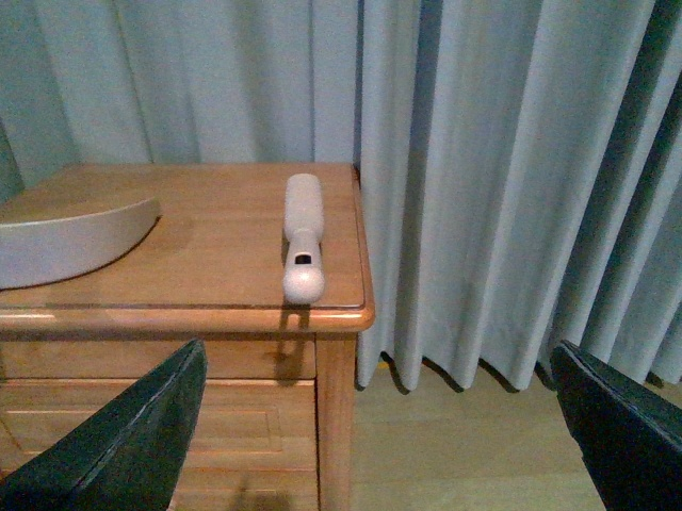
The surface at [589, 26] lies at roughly 600 mm from the camera.
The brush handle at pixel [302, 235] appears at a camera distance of 333 mm.
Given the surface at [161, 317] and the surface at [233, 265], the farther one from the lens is the surface at [233, 265].
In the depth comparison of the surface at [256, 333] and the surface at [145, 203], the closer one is the surface at [256, 333].
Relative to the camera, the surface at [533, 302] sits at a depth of 857 mm.
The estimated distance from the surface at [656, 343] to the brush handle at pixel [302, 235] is 924 mm.
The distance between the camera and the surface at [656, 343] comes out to 897 mm.
